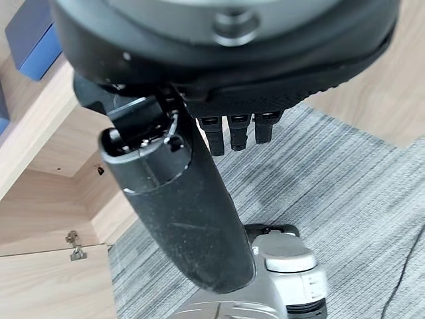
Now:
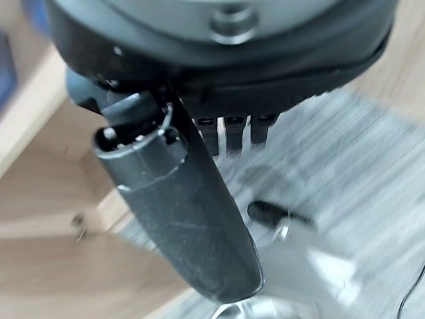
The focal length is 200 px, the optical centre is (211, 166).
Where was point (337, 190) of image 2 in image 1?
[314, 200]
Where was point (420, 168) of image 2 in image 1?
[388, 179]
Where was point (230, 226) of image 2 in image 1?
on the gripper
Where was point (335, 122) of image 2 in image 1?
[311, 137]
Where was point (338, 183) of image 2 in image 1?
[314, 194]
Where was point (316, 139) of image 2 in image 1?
[294, 153]
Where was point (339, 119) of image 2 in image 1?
[314, 134]
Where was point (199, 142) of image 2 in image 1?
on the gripper
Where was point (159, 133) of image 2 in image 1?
moved
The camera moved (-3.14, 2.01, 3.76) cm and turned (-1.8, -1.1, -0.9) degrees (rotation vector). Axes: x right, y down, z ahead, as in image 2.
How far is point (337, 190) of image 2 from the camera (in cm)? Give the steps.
Same point in image 1: (314, 200)
Lens distortion: small
Without the rotation = (314, 200) rotated by (1.8, 1.1, 0.9) degrees = (318, 196)
Shift in x = 318 - 337 = -19 px
Pixels from centre = 318 - 211 = 107 px
Depth = (focal length * move right - pixels from centre * move ahead) / shift = (200 * (-3.14) - 107 * 3.76) / (-19) = (-628 - 402.32) / (-19) = -1030.32 / (-19) = 54.2 cm
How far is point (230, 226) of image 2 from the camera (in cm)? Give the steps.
Same point in image 1: it moves with the camera, so can't triangulate
Estimated depth: about 7.3 cm
